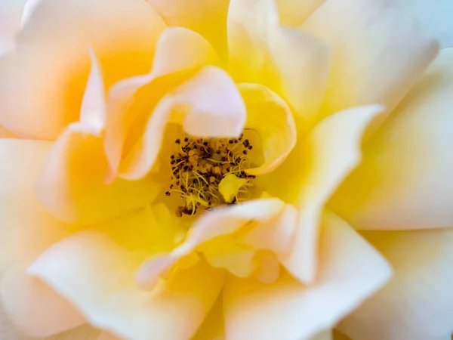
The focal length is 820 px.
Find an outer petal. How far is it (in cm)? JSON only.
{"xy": [318, 179], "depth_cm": 12.9}
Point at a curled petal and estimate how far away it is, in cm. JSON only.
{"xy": [194, 115], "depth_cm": 13.1}
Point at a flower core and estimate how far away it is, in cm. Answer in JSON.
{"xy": [210, 172], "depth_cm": 16.3}
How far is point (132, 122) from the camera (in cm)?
14.1
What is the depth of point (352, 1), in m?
0.136
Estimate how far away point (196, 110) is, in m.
0.131
